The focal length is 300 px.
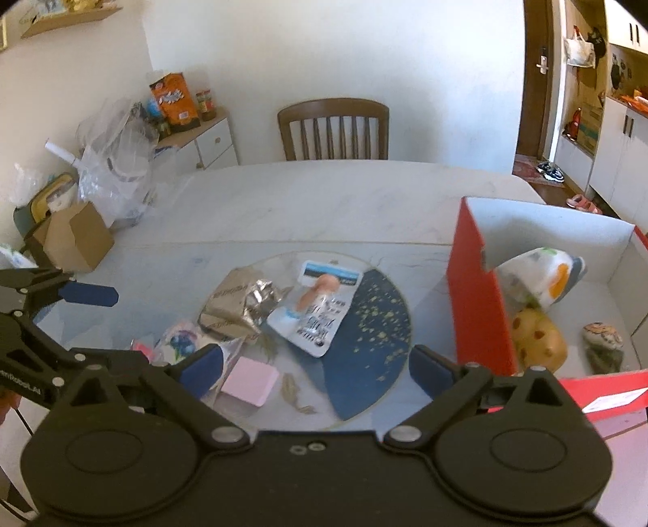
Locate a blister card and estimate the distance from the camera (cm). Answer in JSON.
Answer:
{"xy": [314, 308], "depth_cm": 31.4}

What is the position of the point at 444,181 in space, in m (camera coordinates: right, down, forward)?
(0.243, -0.185, 0.526)

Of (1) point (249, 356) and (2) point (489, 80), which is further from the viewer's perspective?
(2) point (489, 80)

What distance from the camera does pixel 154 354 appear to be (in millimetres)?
273

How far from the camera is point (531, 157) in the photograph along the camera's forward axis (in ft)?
7.671

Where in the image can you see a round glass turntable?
(364, 405)

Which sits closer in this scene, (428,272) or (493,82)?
(428,272)

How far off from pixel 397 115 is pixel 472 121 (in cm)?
32.7

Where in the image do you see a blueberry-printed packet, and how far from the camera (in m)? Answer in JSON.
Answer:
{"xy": [180, 341], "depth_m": 0.264}

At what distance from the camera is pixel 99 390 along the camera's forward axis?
0.065m

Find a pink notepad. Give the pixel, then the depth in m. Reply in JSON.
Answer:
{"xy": [250, 380], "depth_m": 0.267}

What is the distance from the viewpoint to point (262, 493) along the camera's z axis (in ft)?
0.133

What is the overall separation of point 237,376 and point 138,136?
2.195ft

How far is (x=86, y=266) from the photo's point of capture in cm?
44.5

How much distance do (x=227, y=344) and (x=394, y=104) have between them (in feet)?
3.802

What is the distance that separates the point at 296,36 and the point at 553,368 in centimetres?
127.5

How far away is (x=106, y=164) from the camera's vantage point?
1.477 ft

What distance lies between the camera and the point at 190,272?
412 millimetres

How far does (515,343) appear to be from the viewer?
245 millimetres

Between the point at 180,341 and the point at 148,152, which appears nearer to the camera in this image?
the point at 180,341

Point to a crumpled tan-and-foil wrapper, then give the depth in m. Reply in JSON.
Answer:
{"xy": [235, 304], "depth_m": 0.300}

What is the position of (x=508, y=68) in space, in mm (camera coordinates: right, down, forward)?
(766, -840, 807)
